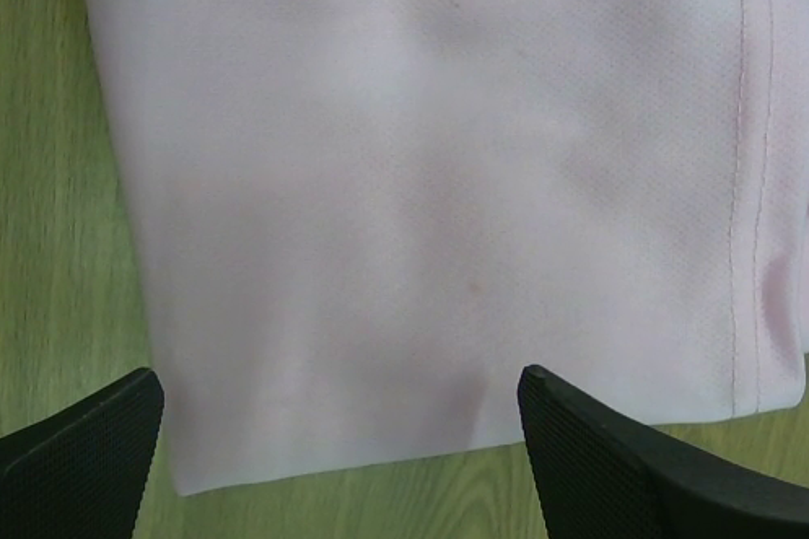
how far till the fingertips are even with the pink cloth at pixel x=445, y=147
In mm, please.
67mm
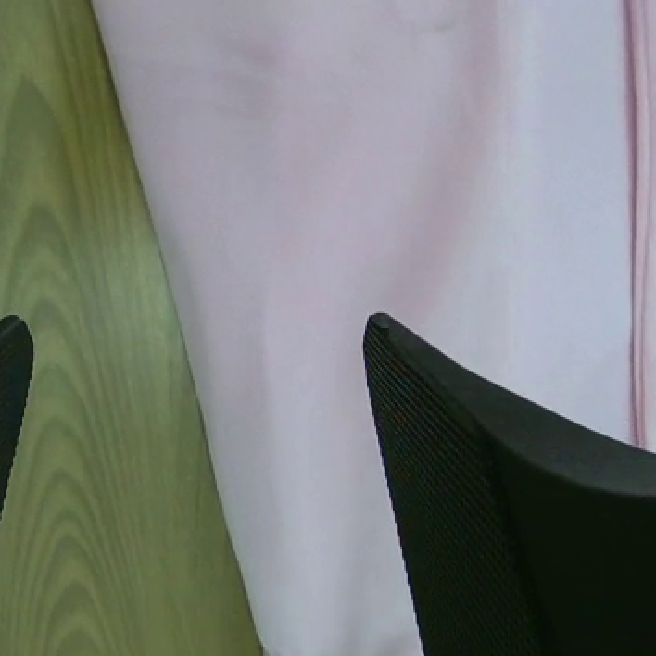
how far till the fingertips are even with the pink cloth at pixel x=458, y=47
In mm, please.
95mm
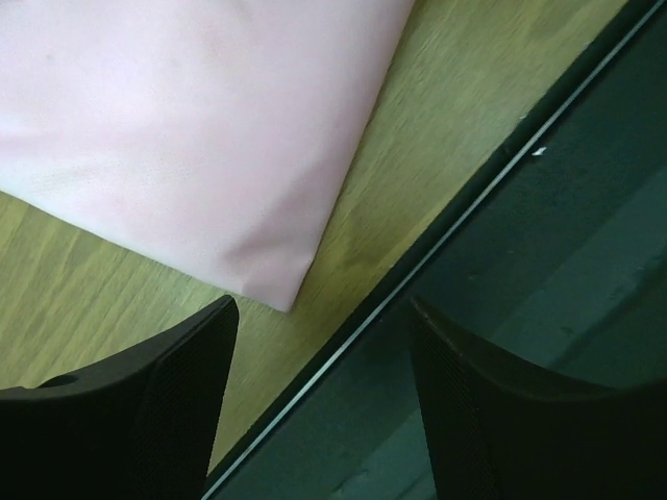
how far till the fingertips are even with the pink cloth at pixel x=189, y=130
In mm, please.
61mm
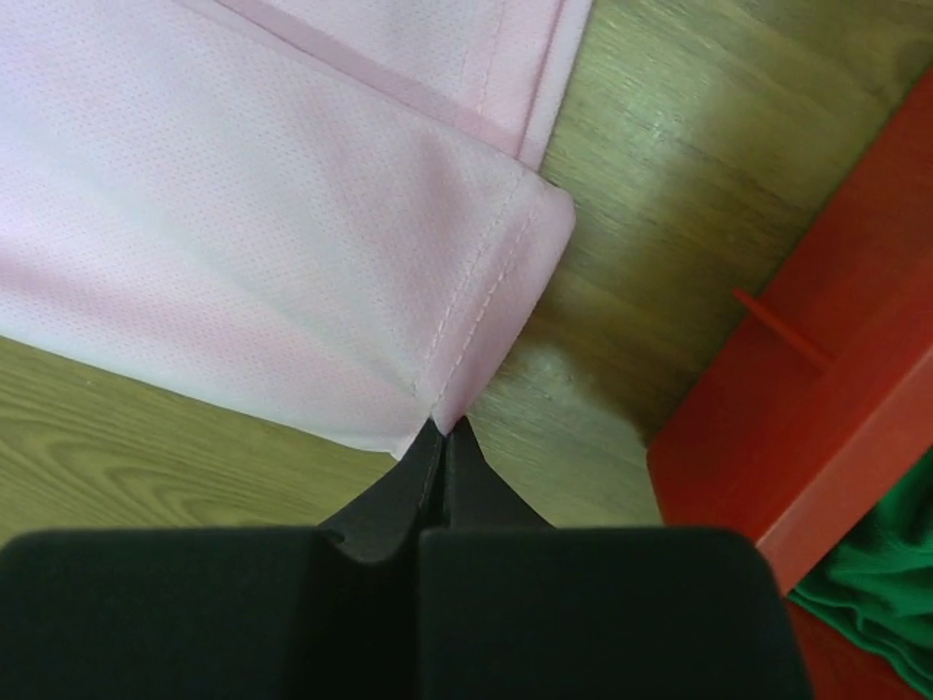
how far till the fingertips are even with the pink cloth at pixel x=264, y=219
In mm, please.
38mm
